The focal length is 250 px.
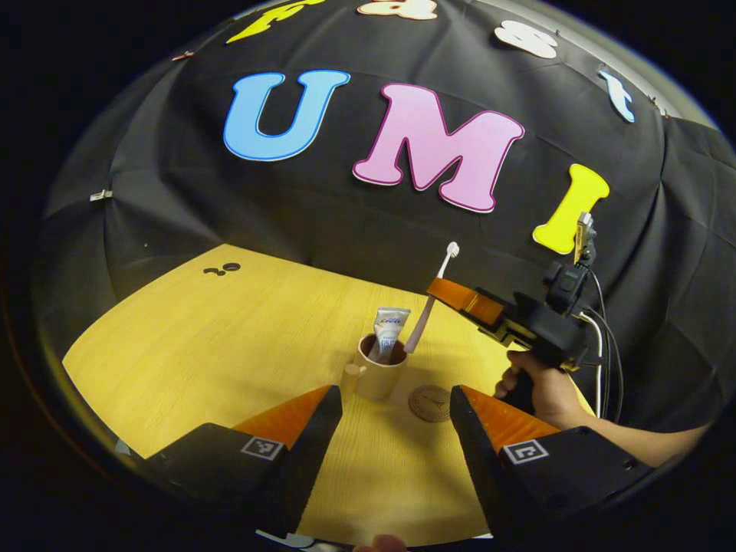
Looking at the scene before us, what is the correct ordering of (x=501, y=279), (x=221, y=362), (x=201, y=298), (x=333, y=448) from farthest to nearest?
(x=501, y=279) > (x=201, y=298) > (x=221, y=362) > (x=333, y=448)

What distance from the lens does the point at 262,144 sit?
1.652 ft

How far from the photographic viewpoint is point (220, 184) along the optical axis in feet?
1.93

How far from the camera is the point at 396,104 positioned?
0.43 meters

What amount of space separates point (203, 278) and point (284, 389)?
418 mm

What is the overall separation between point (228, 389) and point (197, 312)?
0.23m

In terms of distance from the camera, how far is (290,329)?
471 millimetres

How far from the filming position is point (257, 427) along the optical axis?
0.09 metres

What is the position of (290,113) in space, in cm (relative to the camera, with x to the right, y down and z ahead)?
(-20.5, -44.5, 45.4)

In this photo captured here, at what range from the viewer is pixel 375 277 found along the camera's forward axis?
716 mm

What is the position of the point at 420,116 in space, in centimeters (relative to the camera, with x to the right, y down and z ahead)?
(10.4, -42.1, 44.4)

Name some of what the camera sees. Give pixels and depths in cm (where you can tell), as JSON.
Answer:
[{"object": "cup", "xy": [377, 372], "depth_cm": 32.2}, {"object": "toothbrush", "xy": [419, 328]}, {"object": "round coaster", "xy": [431, 404], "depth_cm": 35.5}, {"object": "toothpaste", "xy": [387, 331], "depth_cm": 35.5}, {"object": "wooden table", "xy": [217, 346], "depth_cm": 37.1}]

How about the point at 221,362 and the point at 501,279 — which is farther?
the point at 501,279

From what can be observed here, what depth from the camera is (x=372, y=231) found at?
2.087ft

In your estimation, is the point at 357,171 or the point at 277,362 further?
the point at 357,171

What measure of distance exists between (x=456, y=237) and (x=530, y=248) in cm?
22.4

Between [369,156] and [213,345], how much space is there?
1.838 ft

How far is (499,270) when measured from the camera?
63.0 cm
